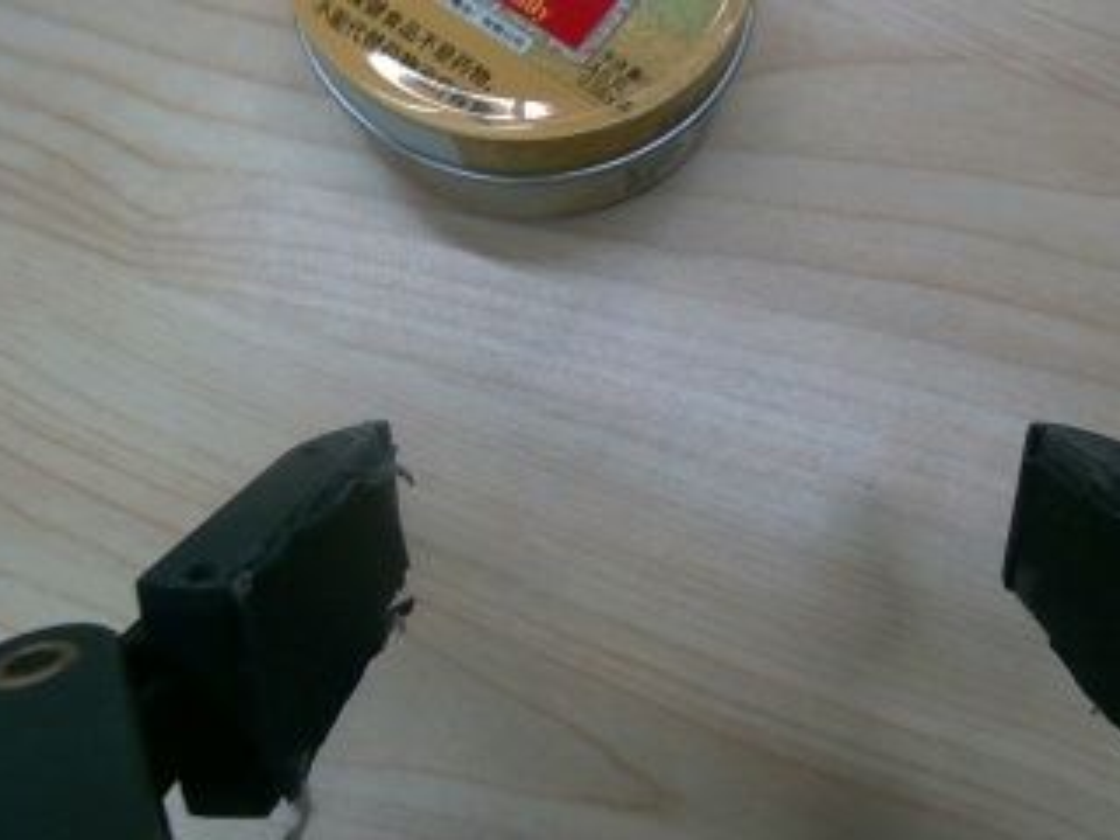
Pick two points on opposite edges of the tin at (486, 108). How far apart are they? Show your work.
True size ≈ 5.4 cm
Edges: (341, 108), (712, 108)
Apparent size = 712 - 341 = 371 px
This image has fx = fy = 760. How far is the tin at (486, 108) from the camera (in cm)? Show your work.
Distance = focal length * true size / apparent size = 760 * 5.4 / 371 = 11.1 cm
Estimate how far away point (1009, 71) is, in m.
0.136
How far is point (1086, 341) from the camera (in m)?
0.126
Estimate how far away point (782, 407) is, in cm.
12.1
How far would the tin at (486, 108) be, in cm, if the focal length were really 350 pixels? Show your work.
Distance = focal length * true size / apparent size = 350 * 5.4 / 371 = 5.1 cm
